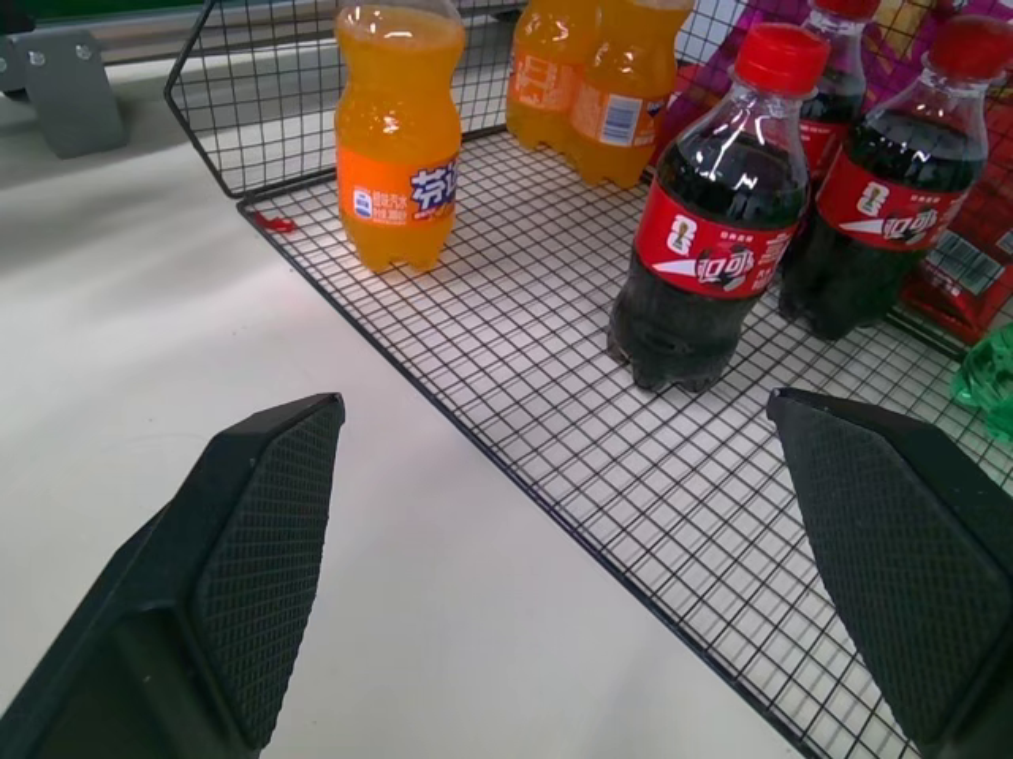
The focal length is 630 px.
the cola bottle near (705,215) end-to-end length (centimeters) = 15.6
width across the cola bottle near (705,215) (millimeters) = 58
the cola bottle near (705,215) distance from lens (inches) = 9.4
